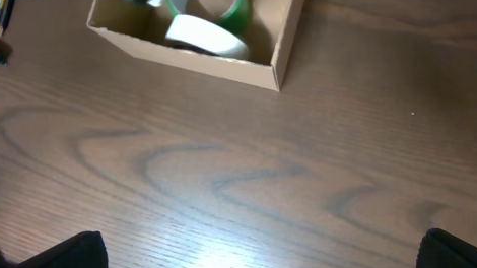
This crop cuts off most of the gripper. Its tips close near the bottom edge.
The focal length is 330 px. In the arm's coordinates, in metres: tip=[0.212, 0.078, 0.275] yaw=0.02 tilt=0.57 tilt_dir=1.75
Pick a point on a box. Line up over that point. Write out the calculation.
Box: pixel (131, 23)
Going straight down, the gripper lands at: (287, 197)
Offset right in the picture ≈ -0.178 m
Offset up in the picture ≈ 0.200 m
Picture right, in the arm's axes = (cos(yaw), sin(yaw)) = (cos(0.02), sin(0.02)) = (1.000, 0.020)
Picture up, in the arm's axes = (-sin(yaw), cos(yaw)) = (-0.020, 1.000)
Move = offset right × picture right + offset up × picture up = -0.178 × (1.000, 0.020) + 0.200 × (-0.020, 1.000) = (-0.182, 0.196) m
New position = tip + move = (0.212, 0.078) + (-0.182, 0.196) = (0.030, 0.274) m
Length of the move = √((-0.182)² + 0.196²) = 0.267 m
Lined up to begin with (within 0.02 m)? 0.267 ≥ 0.02, so no
